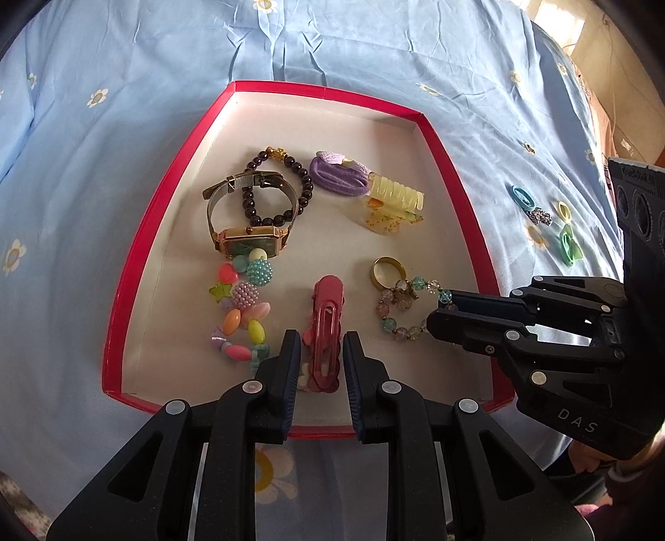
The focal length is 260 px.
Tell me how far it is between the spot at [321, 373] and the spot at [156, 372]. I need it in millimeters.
about 85 mm
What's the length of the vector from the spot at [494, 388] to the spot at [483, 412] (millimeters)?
about 84 mm
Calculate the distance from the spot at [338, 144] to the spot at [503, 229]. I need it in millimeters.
about 176 mm
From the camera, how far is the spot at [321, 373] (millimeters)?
about 113 mm
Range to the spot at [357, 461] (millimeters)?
about 102 mm
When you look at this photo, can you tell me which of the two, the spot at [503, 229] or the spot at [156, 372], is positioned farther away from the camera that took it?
the spot at [503, 229]
